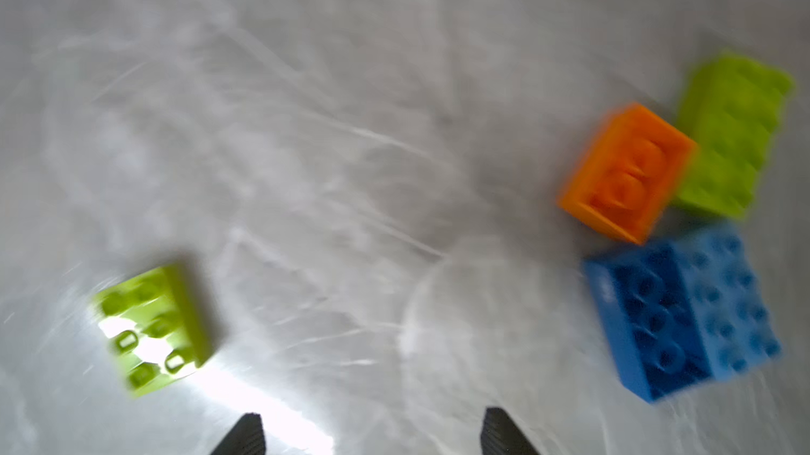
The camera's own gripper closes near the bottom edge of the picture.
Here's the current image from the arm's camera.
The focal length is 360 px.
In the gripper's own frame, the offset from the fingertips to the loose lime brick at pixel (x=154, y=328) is 94 millimetres left, 21 millimetres down and 62 millimetres forward.
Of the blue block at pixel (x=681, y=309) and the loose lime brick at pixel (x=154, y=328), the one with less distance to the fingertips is the loose lime brick.
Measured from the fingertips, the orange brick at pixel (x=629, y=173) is 153 millimetres away.
